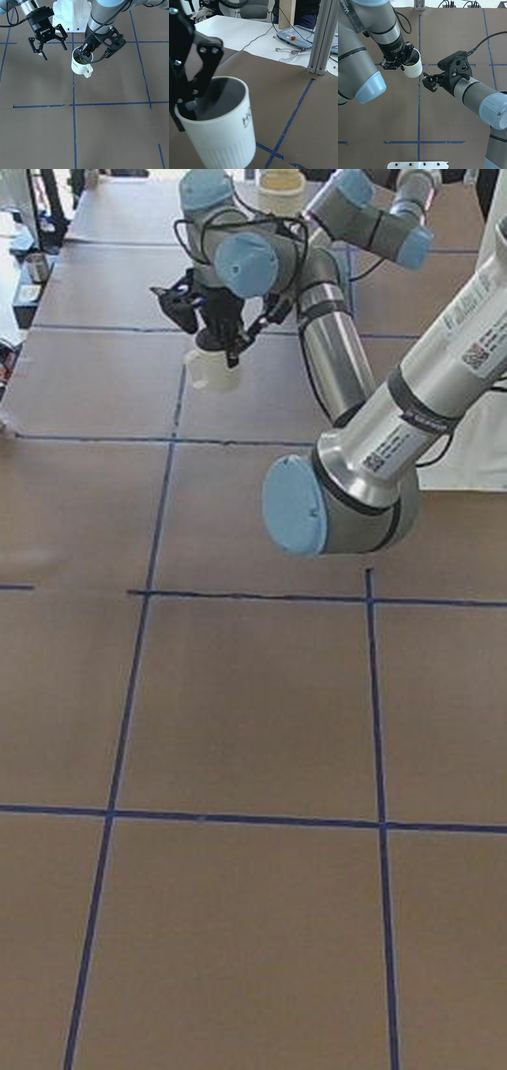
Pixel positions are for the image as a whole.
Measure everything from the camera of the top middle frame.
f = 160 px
I'd like the distance from the camera to the cup at 225,135. I need it in inches.
~7.4 inches
Say the depth of the surface at 184,39. I need it in inches.
~5.8 inches
Measure the straight-line distance from the surface at 203,137 to the cup at 225,135. I need it in inches.
~1.0 inches
how far between the surface at 208,30 and the surface at 177,46
I need it in inches.
~51.2 inches
